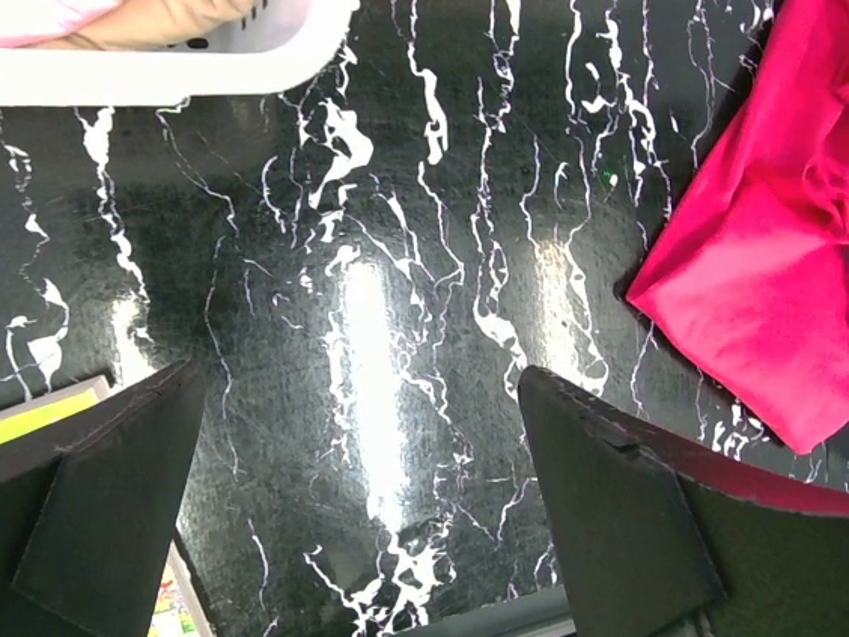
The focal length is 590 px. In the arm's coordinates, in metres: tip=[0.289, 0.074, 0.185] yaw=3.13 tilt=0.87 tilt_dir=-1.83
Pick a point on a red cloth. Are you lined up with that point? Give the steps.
Red cloth: at (744, 279)
Spot straight below the gripper: (275, 331)
Offset right in the picture ~ 0.298 m
Offset up in the picture ~ 0.032 m
Picture right, in the arm's axes = (cos(yaw), sin(yaw)) = (cos(3.13), sin(3.13)) = (-1.000, 0.012)
Picture up, in the arm's axes = (-sin(yaw), cos(yaw)) = (-0.012, -1.000)
Move = offset right * picture right + offset up * picture up = 0.298 * (-1.000, 0.012) + 0.032 * (-0.012, -1.000) = (-0.298, -0.028) m
Goal = tip + move = (0.289, 0.074) + (-0.298, -0.028) = (-0.009, 0.046) m
Distance to move = sqrt((-0.298)**2 + (-0.028)**2) = 0.299 m
Lined up (within 0.02 m)? 0.299 >= 0.02, so no
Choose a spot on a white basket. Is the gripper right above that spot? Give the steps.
White basket: at (292, 33)
Spot straight below the gripper: (275, 331)
Offset right in the picture ~ -0.007 m, ignoring height (the point only appears right of the landing spot because of the viewpoint)
Offset up in the picture ~ 0.117 m
Picture right, in the arm's axes = (cos(yaw), sin(yaw)) = (cos(3.13), sin(3.13)) = (-1.000, 0.012)
Picture up, in the arm's axes = (-sin(yaw), cos(yaw)) = (-0.012, -1.000)
Move = offset right * picture right + offset up * picture up = -0.007 * (-1.000, 0.012) + 0.117 * (-0.012, -1.000) = (0.006, -0.117) m
Goal = tip + move = (0.289, 0.074) + (0.006, -0.117) = (0.295, -0.043) m
Distance to move = sqrt(0.006**2 + (-0.117)**2) = 0.117 m
Lined up (within 0.02 m)? 0.117 >= 0.02, so no
